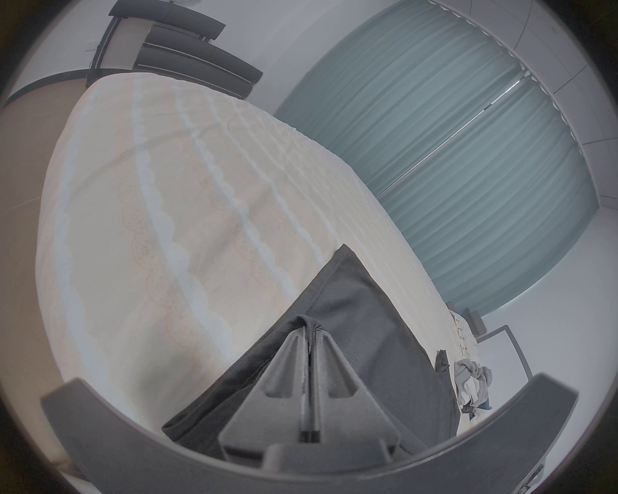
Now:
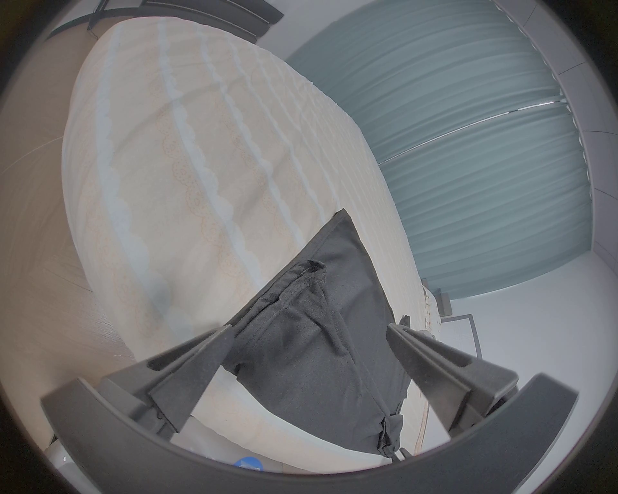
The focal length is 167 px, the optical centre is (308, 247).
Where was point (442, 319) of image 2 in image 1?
[478, 340]
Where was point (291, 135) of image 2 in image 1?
[273, 174]
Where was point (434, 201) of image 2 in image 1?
[439, 220]
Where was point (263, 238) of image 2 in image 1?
[235, 292]
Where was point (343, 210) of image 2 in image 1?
[344, 246]
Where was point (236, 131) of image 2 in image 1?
[205, 172]
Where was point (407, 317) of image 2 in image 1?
[442, 352]
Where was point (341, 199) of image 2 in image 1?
[341, 235]
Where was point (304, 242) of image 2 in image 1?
[296, 292]
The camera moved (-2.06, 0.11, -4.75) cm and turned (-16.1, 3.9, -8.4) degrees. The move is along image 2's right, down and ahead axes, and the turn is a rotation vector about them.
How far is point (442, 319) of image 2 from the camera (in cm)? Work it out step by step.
Same point in image 1: (478, 340)
Lens distortion: too large to triangulate
Depth ~ 138.6 cm
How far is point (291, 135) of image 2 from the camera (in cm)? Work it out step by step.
Same point in image 1: (273, 174)
Lens distortion: too large to triangulate
Depth ~ 26.0 cm
